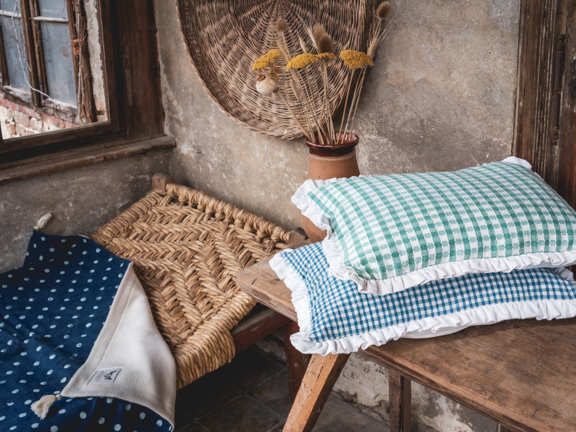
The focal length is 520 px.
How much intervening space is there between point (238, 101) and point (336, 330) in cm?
123

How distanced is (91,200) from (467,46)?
5.39 feet

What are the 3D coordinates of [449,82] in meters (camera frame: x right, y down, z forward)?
(0.44, -0.36, 1.39)

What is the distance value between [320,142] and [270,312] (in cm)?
65

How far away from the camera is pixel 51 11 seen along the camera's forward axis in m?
2.61

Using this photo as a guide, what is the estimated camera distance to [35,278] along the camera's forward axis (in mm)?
1930

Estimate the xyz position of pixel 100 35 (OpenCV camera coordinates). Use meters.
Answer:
(-0.77, -0.74, 2.15)

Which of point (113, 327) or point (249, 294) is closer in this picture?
point (249, 294)

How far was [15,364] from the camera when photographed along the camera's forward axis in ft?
4.87

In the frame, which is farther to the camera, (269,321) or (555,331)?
(269,321)

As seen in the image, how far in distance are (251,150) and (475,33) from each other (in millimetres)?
993

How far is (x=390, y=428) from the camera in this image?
1750 millimetres

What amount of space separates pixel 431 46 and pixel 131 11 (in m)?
1.37

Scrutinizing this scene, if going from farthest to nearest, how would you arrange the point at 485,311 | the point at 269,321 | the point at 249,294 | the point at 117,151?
the point at 117,151 → the point at 269,321 → the point at 249,294 → the point at 485,311

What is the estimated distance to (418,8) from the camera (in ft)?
4.60

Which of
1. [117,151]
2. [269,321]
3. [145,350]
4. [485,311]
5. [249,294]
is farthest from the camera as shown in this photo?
[117,151]

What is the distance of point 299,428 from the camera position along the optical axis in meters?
1.12

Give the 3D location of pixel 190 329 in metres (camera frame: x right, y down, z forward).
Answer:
(-0.30, 0.35, 1.63)

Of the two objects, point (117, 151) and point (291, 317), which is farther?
point (117, 151)

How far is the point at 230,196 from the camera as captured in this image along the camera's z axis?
2237mm

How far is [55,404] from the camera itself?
4.20ft

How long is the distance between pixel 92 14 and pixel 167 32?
33 cm

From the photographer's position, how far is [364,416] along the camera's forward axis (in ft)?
6.39
